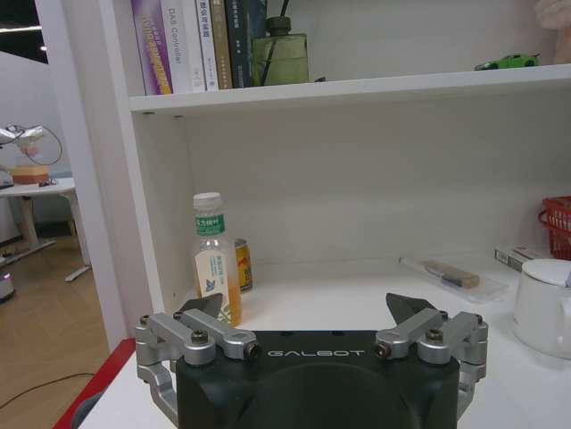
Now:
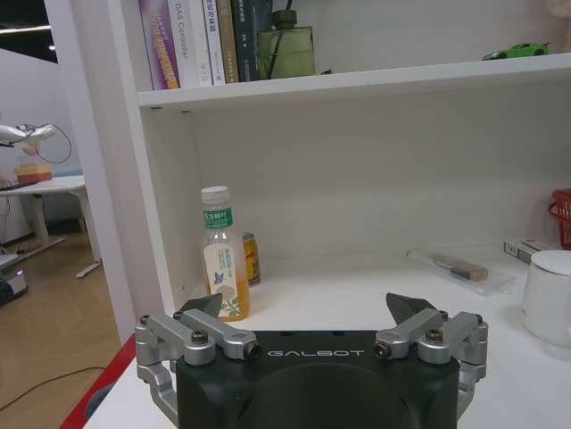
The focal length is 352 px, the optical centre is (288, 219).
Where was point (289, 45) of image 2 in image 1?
[283, 51]
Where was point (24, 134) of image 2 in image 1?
[13, 135]
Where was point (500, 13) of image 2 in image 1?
[491, 24]
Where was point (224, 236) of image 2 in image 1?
[216, 243]
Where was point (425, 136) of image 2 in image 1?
[417, 143]
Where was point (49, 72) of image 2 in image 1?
[39, 73]
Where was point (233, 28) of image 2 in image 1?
[227, 34]
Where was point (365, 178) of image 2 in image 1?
[358, 184]
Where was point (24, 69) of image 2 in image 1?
[14, 69]
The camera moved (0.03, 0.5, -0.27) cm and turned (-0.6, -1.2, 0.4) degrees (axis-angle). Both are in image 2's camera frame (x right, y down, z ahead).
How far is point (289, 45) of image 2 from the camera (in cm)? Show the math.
Same point in image 1: (283, 51)
Lens distortion: small
Corrected for the turn = (283, 51) rotated by (0.6, 1.2, -0.4) degrees = (289, 46)
Shift in y = 46 - 45 = 1 px, too small to triangulate
Depth: about 56.2 cm
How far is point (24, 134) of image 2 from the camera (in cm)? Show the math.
Same point in image 1: (13, 135)
Lens distortion: small
Corrected for the turn = (13, 135) rotated by (0.6, 1.2, -0.4) degrees = (23, 134)
Shift in x = 23 - 24 = -1 px, too small to triangulate
Depth: about 237.4 cm
